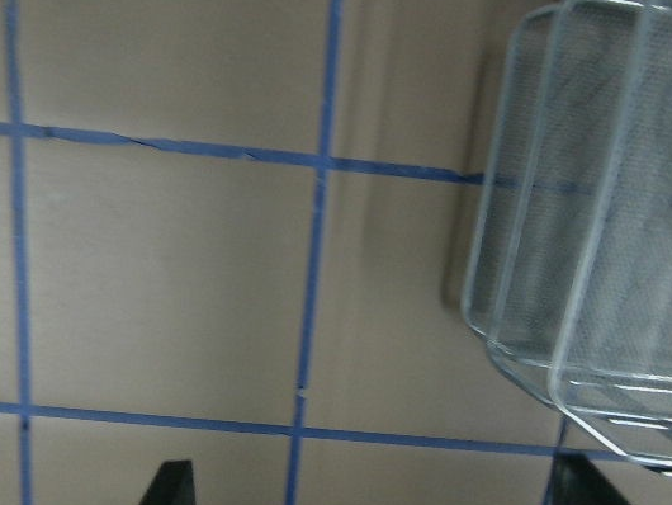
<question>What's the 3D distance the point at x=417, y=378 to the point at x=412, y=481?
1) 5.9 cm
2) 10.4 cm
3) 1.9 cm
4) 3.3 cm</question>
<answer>2</answer>
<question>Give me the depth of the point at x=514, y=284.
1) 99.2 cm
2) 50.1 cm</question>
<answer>2</answer>
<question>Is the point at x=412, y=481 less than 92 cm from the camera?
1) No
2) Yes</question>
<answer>2</answer>
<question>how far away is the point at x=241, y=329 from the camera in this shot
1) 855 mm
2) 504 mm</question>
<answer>2</answer>
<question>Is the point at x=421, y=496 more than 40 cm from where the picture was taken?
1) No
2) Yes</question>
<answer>2</answer>
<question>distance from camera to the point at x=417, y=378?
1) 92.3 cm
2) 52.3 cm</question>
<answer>2</answer>
